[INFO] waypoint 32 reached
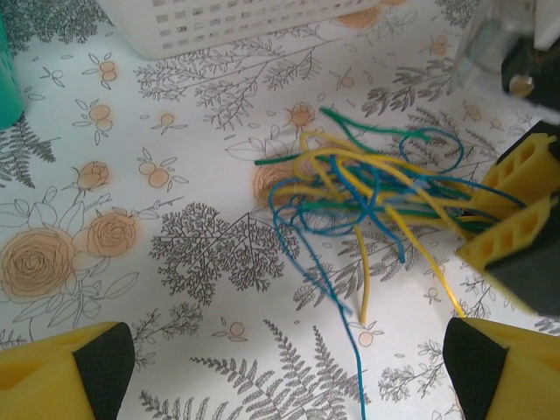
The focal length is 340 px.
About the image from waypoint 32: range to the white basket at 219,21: 8 inches
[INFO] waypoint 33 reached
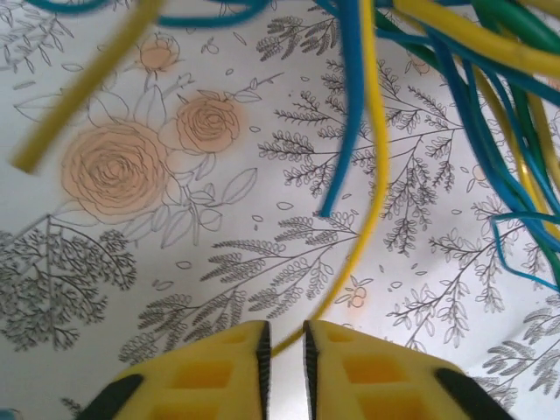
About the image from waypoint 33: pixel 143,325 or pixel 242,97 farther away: pixel 242,97
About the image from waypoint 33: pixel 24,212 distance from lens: 5 inches
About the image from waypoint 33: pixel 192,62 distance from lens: 6 inches
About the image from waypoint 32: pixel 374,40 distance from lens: 11 inches
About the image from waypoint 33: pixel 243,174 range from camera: 6 inches
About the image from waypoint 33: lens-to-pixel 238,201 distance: 6 inches
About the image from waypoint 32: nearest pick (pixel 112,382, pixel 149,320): pixel 112,382
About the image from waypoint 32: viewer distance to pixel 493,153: 10 inches
